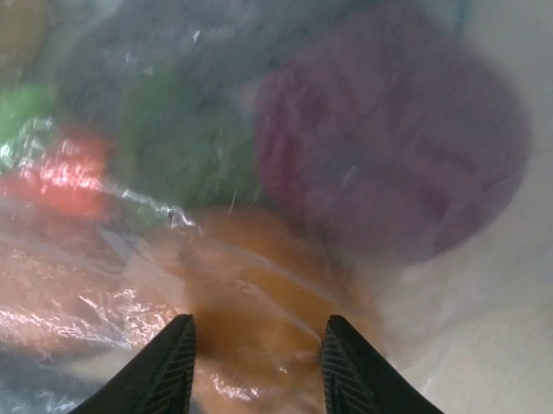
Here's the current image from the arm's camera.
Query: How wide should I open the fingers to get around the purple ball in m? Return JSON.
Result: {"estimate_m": 0.082}
